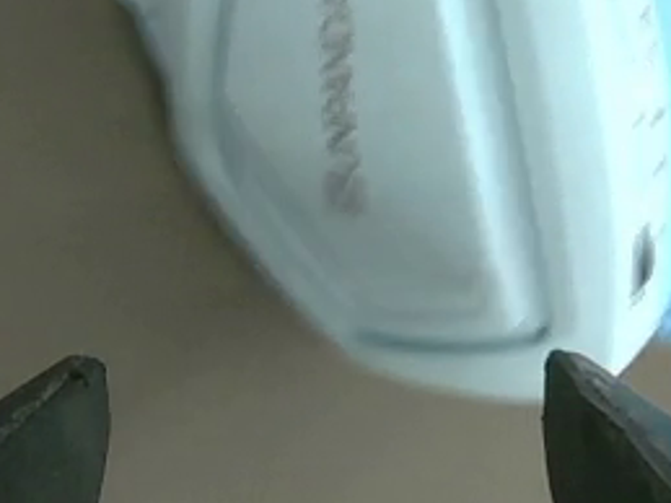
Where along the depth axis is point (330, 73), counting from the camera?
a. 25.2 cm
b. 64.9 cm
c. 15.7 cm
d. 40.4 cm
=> c. 15.7 cm
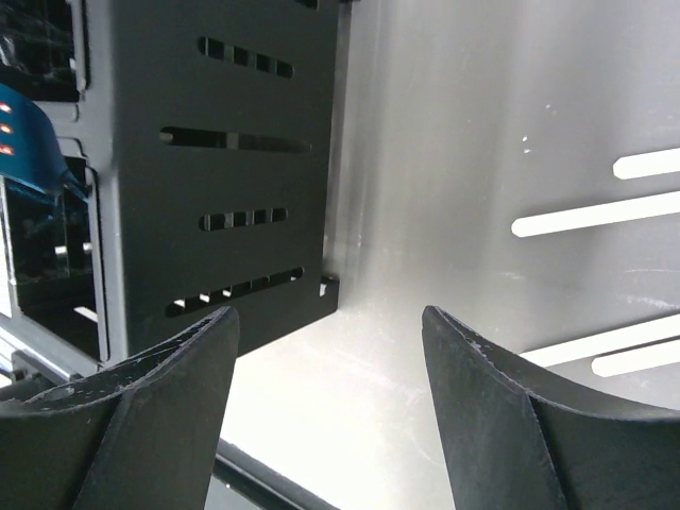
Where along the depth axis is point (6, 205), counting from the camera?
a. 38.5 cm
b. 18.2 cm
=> b. 18.2 cm
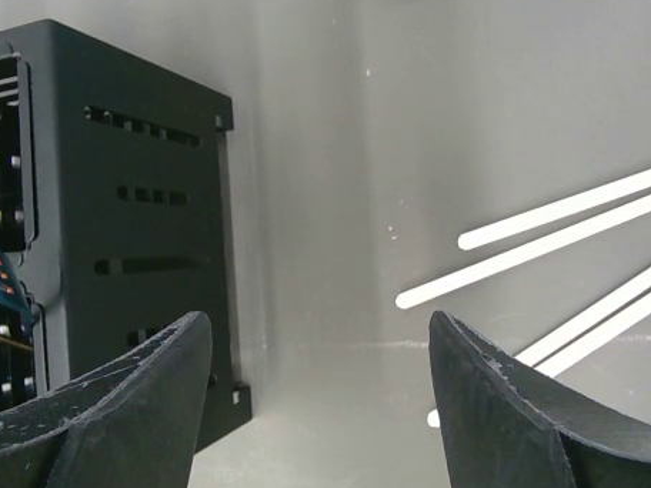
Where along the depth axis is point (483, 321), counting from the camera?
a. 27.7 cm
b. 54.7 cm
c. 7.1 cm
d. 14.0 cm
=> a. 27.7 cm
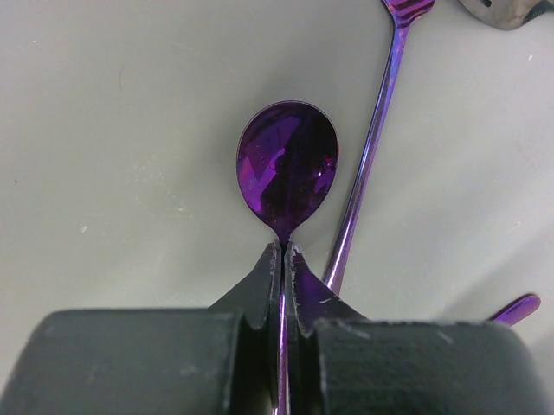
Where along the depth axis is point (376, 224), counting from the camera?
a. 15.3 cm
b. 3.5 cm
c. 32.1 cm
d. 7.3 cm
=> a. 15.3 cm
